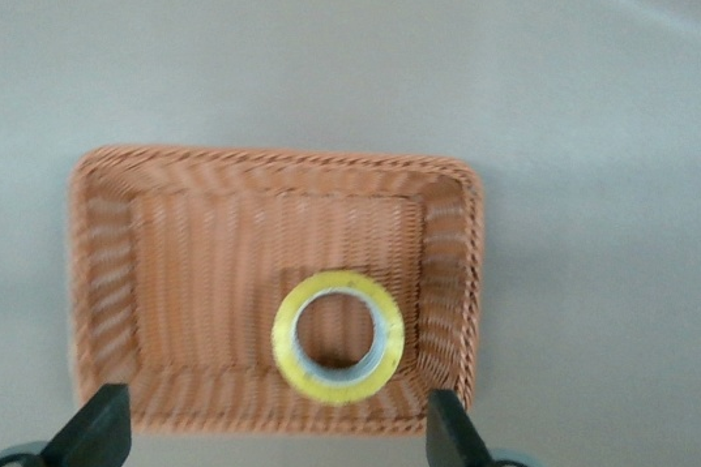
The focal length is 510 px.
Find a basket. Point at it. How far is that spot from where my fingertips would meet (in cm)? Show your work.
Where the fingertips would meet: at (280, 415), depth ≈ 16.4 cm
Basket: at (106, 299), depth ≈ 44.4 cm
Ahead = object depth − fingertip depth = 44.4 − 16.4 = 28.0 cm
Right of the fingertips ≈ -17.1 cm
Down from the fingertips ≈ 0.4 cm
Distance = √(ahead² + right² + down²) = √(28.0² + (-17.1)² + 0.4²) = 32.8 cm
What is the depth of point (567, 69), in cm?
48.4
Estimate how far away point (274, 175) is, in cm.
44.2
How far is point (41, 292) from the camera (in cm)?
47.8
